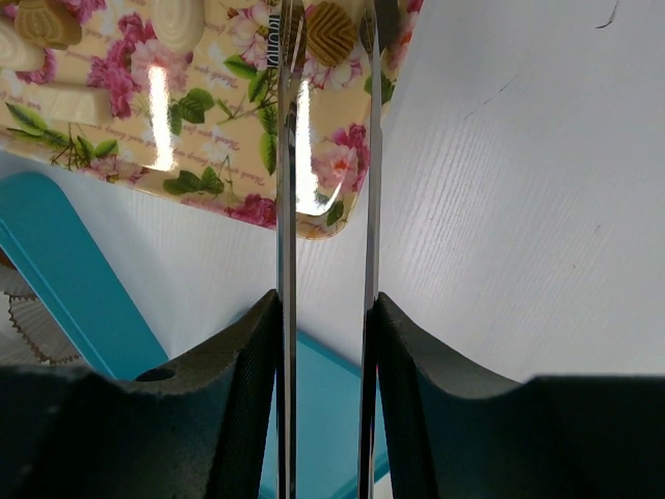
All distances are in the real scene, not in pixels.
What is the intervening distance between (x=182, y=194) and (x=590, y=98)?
0.798ft

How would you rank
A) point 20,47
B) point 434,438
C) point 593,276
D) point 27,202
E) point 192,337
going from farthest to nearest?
point 192,337, point 593,276, point 27,202, point 20,47, point 434,438

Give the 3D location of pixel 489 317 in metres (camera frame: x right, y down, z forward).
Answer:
(0.111, 0.049, 0.288)

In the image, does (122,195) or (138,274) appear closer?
(122,195)

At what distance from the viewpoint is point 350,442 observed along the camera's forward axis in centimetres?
34.9

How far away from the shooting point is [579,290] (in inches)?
10.81

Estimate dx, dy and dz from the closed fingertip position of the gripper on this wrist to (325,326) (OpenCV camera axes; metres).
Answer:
(-0.003, 0.039, 0.150)

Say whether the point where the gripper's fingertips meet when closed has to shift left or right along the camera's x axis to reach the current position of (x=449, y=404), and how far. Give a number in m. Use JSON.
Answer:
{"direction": "right", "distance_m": 0.016}

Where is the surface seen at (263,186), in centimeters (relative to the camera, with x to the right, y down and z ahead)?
(-4.4, -3.9, 25.6)

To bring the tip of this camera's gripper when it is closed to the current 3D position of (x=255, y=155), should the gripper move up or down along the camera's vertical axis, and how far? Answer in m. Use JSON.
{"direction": "up", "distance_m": 0.075}

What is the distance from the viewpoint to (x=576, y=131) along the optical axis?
0.23 meters

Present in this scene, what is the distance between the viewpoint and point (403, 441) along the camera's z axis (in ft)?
0.26

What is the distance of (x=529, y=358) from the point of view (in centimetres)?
30.1

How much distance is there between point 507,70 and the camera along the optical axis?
8.70 inches

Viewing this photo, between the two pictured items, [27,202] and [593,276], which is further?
[593,276]

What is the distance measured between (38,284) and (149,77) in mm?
136

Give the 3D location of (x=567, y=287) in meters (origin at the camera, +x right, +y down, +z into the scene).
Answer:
(0.159, 0.026, 0.274)

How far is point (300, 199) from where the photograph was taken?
258 millimetres

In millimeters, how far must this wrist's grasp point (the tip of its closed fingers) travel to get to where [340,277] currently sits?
132

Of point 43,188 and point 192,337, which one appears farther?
point 192,337

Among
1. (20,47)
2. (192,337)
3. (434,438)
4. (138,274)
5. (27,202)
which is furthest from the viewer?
(192,337)

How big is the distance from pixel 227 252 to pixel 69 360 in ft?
0.45

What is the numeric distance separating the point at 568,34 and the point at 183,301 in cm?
29.3

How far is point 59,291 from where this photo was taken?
0.24m

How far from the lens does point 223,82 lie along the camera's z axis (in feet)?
0.76

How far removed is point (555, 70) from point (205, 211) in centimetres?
22.3

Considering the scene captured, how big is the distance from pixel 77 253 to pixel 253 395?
0.773 ft
